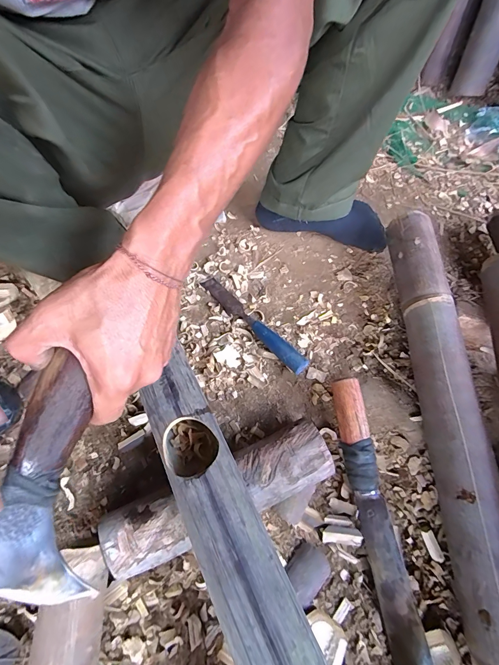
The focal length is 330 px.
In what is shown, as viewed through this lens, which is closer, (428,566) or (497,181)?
(428,566)

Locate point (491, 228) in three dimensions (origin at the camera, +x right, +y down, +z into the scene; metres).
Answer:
(0.402, -0.174, 0.547)

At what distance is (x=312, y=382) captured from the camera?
1.562ft

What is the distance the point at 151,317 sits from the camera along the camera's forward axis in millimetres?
216

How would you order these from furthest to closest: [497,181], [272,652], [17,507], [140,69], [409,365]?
[497,181], [409,365], [140,69], [272,652], [17,507]

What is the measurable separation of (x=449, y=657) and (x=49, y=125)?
0.594m

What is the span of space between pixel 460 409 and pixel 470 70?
76.2 centimetres

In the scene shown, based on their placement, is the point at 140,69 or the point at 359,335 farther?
the point at 359,335

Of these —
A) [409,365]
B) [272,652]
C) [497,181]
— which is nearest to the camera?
[272,652]

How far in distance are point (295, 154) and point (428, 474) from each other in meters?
0.463

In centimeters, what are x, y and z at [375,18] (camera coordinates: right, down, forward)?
(12.1, -30.2, 30.9)

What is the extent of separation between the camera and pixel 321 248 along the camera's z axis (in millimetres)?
576

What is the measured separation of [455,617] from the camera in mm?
367

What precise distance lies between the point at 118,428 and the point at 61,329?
0.998ft

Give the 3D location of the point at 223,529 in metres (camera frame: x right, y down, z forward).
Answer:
(-0.024, 0.180, 0.303)

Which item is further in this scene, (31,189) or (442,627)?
(442,627)

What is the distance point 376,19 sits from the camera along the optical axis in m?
0.310

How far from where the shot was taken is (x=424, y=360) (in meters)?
0.428

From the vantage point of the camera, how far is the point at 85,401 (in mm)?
225

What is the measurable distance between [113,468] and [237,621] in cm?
24.3

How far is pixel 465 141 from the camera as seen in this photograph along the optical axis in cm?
67.8

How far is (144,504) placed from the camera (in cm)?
37.4

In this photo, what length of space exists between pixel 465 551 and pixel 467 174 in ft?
2.117
